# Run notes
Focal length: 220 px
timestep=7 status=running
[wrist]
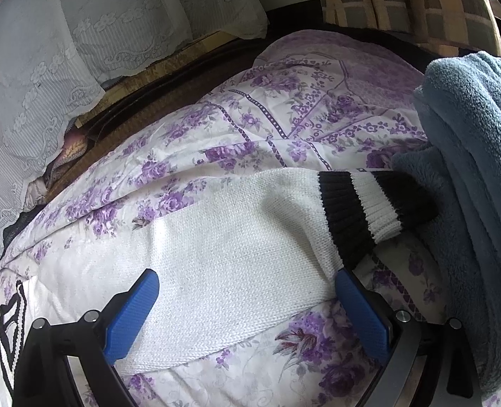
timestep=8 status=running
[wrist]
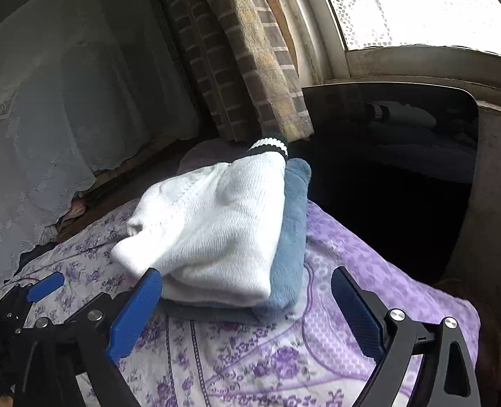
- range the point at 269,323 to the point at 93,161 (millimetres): 693
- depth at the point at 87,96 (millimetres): 502
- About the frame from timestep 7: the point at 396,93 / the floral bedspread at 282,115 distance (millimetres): 144
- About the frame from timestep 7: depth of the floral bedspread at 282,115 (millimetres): 202
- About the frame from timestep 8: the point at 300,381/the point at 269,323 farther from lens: point at 269,323
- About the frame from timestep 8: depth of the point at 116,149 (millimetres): 610
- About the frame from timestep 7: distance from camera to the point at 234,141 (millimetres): 188
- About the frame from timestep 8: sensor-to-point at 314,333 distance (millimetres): 185
